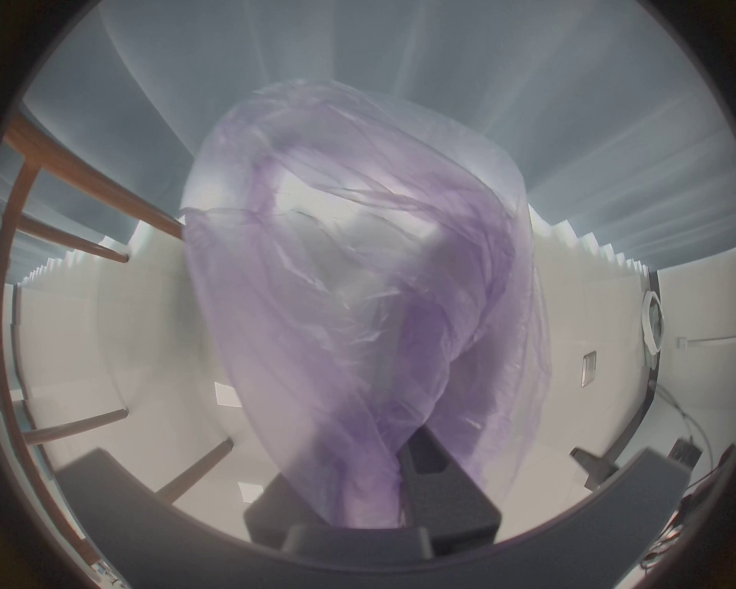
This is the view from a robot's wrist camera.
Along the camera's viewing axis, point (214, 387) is 32.8 cm out.
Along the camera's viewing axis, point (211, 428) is 31.2 cm out.
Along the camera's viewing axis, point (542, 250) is 46.0 cm out.
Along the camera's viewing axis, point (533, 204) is 41.3 cm out.
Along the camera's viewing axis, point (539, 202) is 39.5 cm out.
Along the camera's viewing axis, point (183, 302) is 34.0 cm out.
